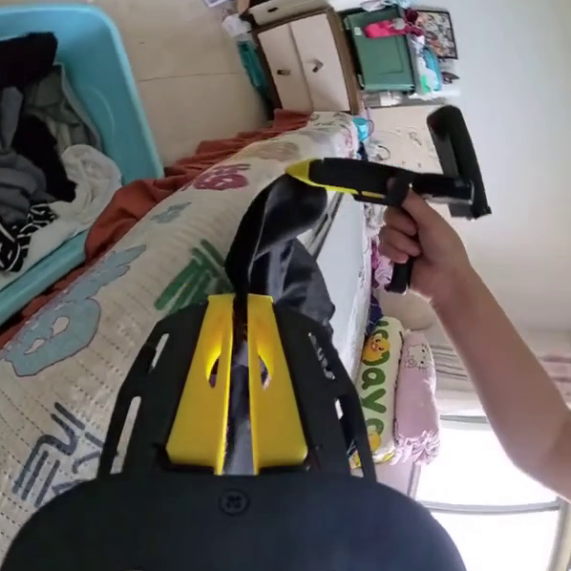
Question: For this image, determine the depth of pixel (x=175, y=281). I need it in centimetres.
Answer: 21.6

Question: Need depth of pixel (x=379, y=355) from the camera. I need it in centimetres.
Answer: 158.1

Question: camera to pixel (x=59, y=205) longer than camera to pixel (x=403, y=271)? Return a boolean.
Answer: true

Question: Depth estimate for pixel (x=167, y=203), please. I need it in centimetres.
Answer: 31.3

